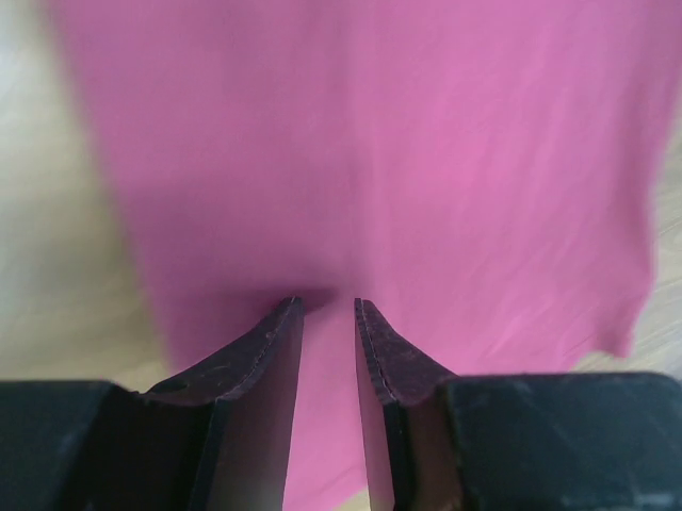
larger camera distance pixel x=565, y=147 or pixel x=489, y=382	pixel x=565, y=147
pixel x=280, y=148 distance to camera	0.126 metres
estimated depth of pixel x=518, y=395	0.033 metres
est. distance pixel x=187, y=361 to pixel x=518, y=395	0.132 metres
